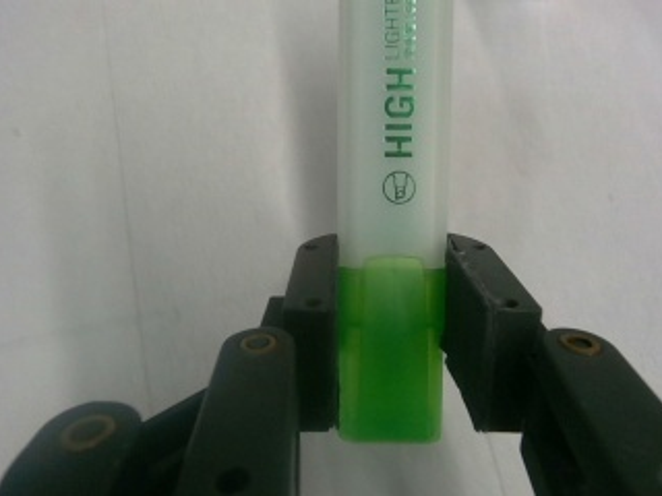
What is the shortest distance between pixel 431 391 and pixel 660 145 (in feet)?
0.417

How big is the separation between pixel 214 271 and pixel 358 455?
0.225 ft

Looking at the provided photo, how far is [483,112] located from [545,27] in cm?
4.2

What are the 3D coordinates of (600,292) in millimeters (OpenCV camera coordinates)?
(84, 14, 136)

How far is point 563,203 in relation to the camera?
14.2cm

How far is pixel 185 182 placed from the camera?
145 millimetres

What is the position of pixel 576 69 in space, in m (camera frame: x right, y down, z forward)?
(0.085, -0.062, 0.152)

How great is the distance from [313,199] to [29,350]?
0.095 meters

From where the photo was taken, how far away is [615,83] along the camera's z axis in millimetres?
151

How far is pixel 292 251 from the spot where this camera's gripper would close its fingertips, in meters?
0.038

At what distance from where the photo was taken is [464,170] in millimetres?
145

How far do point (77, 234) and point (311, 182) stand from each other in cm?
7.4

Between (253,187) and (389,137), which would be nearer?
(389,137)

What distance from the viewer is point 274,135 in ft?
0.486

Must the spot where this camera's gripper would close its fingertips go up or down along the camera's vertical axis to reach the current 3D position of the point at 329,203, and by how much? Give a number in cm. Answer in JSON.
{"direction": "up", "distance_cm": 2.0}

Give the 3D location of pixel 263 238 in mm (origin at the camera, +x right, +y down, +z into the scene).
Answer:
(-21, -3, 141)

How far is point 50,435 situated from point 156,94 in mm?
124

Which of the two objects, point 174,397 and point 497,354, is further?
point 174,397

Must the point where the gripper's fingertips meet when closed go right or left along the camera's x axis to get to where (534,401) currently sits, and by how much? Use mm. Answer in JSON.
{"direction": "right", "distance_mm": 18}

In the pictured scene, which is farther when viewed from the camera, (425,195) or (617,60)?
(617,60)

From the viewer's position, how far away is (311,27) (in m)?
0.157

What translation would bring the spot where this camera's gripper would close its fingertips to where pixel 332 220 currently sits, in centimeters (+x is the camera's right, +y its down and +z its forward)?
(-1.3, -1.5, 3.0)

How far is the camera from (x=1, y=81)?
0.155 metres

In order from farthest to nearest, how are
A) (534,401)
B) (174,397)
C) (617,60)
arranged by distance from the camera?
(617,60), (174,397), (534,401)

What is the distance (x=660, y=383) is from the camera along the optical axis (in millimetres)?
130

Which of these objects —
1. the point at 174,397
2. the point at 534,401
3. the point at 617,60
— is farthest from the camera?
the point at 617,60

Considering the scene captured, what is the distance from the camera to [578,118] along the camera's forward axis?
14.8 centimetres
